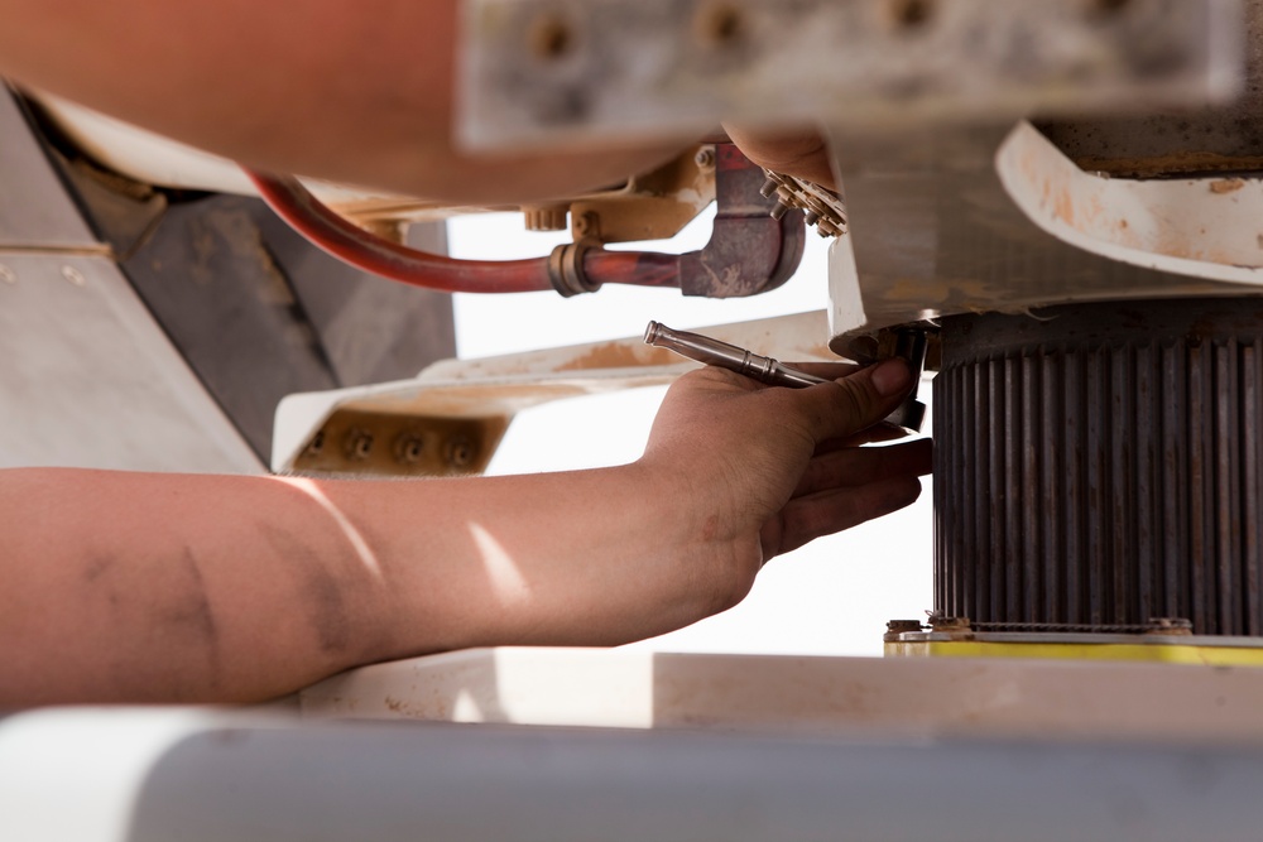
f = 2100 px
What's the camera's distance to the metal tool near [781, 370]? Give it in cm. 123.1 cm
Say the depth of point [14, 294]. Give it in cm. 177.9 cm
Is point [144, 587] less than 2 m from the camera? yes
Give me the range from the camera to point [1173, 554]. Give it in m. 0.988 m
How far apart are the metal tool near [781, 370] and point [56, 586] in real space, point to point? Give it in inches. 18.3 in
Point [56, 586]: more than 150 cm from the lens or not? no
